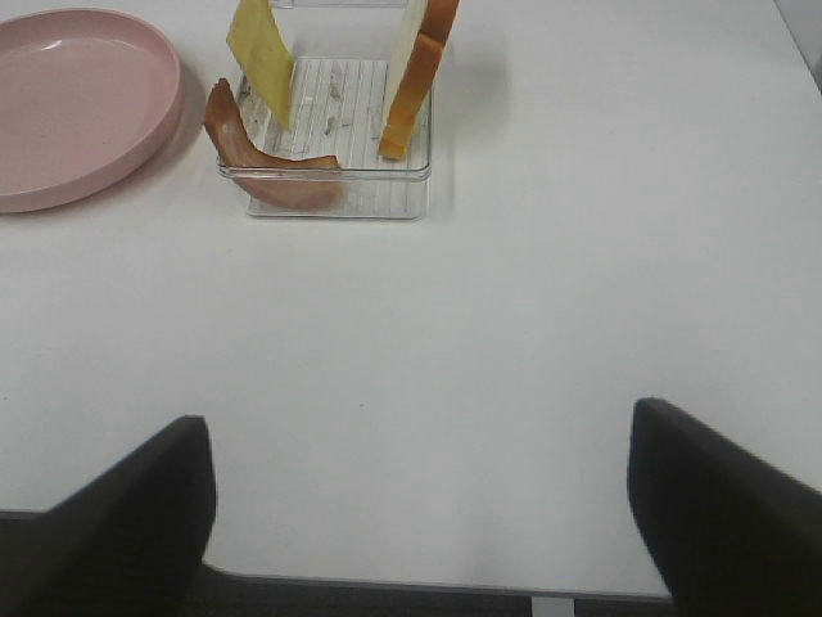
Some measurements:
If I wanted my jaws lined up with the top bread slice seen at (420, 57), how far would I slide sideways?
1.2 cm to the right or so.
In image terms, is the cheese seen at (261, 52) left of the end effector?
Yes
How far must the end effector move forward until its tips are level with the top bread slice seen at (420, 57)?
31.1 cm ahead.
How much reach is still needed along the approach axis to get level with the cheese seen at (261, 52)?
39.2 cm.
